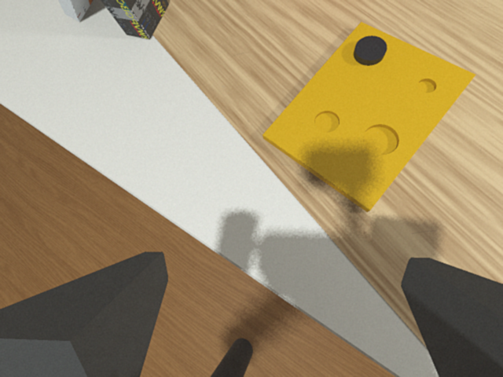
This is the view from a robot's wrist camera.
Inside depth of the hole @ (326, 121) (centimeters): 0.4 cm
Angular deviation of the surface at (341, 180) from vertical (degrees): 90 deg
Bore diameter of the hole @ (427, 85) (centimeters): 1.4 cm
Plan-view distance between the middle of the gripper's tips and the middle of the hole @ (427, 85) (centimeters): 18.9 cm
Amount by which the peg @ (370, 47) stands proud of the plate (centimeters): 0.7 cm
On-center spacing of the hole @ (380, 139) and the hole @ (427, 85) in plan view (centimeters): 6.3 cm
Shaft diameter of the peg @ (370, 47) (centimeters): 2.7 cm
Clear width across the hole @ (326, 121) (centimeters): 2.1 cm
